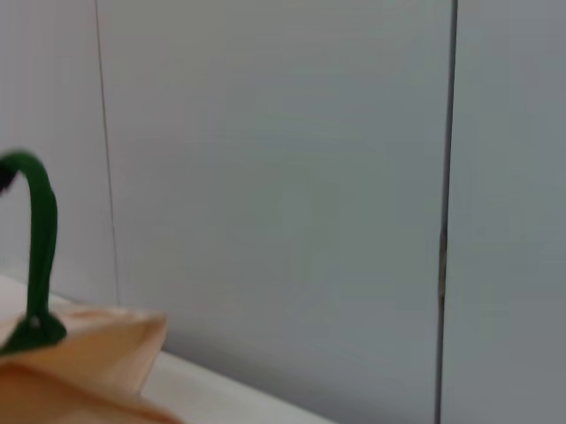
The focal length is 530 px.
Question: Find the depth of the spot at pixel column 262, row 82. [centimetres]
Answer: About 47.6 centimetres.

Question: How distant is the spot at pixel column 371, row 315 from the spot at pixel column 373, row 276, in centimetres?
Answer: approx 3.6 centimetres

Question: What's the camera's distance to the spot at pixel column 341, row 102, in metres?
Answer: It's roughly 0.429 metres from the lens.

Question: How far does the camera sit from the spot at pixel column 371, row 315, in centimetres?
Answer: About 45.3 centimetres from the camera.

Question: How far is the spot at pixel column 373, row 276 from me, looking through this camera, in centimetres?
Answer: The spot at pixel column 373, row 276 sits about 44.3 centimetres away.

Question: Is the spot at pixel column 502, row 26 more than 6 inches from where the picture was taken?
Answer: Yes

